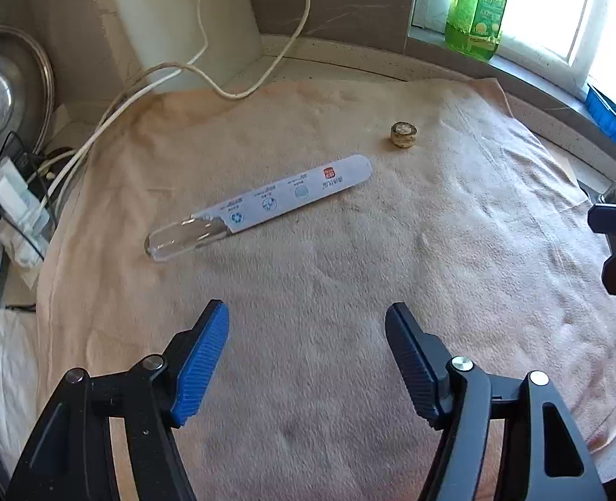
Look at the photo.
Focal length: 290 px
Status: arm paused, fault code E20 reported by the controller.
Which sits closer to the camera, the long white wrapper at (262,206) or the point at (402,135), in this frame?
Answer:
the long white wrapper
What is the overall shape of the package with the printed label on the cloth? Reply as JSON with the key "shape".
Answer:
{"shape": "long and narrow with rounded ends"}
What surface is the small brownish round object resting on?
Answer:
A pinkish-tan cloth
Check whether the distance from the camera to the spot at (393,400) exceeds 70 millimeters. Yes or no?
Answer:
yes
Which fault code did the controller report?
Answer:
The controller reported fault code E20.
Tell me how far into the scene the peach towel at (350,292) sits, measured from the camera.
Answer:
216 millimeters
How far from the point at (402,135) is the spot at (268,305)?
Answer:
232 millimeters
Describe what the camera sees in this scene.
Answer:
A long, slim package with a white printed label and a clear end lies on a pinkish-tan cloth, with a small brownish round object farther back. Two black gripper arms, with blue visible on their fingers, reach in from the bottom. Pale cables, a window and a green bottle are around the edges.
